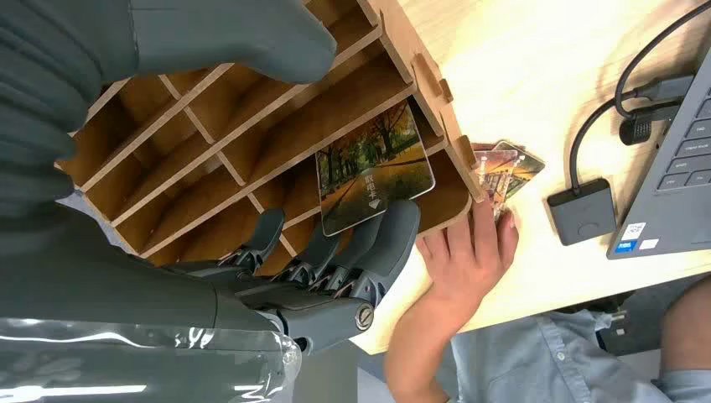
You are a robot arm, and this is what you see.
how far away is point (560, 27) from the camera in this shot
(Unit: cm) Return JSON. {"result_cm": 24.2}
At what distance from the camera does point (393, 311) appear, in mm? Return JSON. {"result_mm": 475}
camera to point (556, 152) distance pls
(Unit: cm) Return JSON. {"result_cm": 30.5}
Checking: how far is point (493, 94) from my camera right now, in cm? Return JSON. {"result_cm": 27.4}
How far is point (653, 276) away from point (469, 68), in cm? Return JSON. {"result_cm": 34.9}
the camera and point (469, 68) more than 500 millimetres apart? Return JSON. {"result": false}
